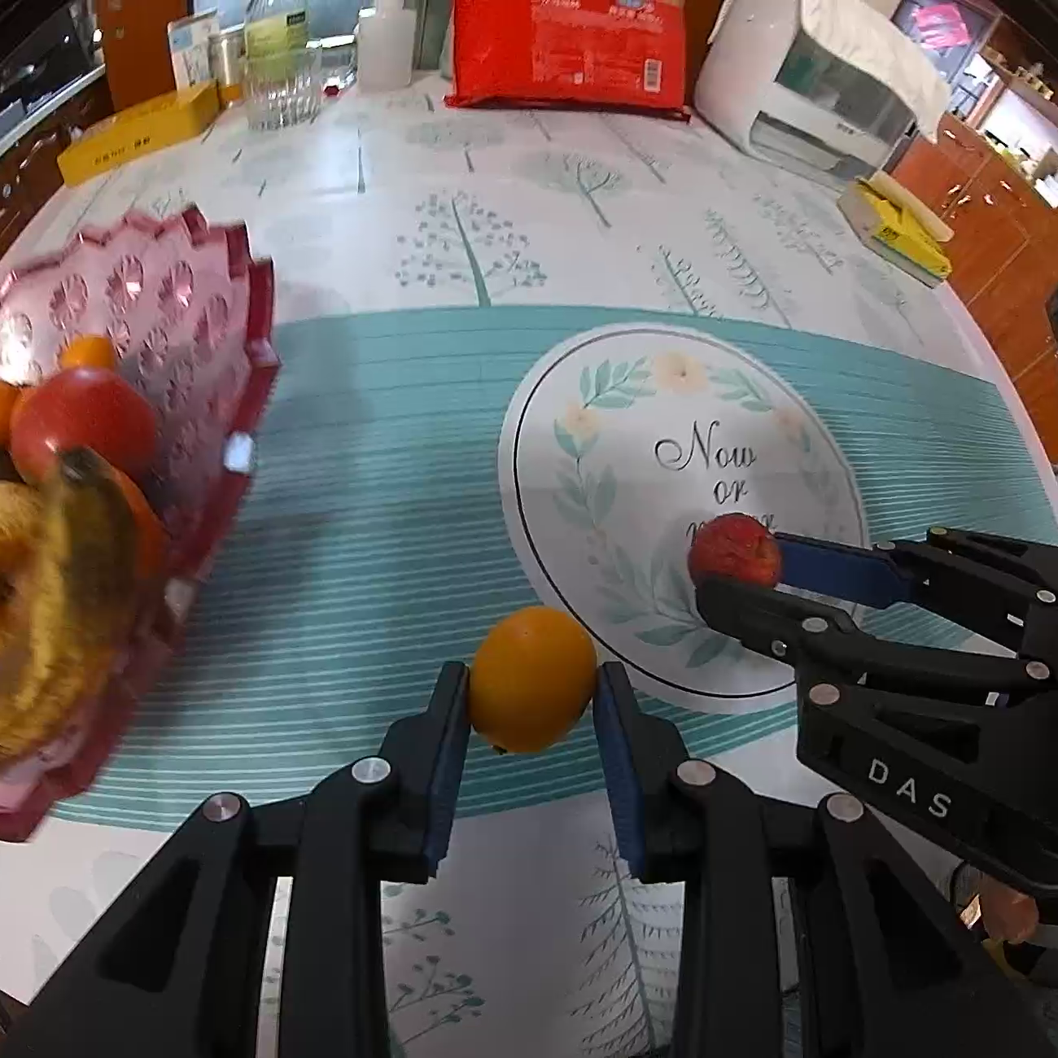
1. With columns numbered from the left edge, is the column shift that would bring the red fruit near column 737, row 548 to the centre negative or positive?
Negative.
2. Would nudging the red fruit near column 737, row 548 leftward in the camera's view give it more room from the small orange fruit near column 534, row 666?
No.
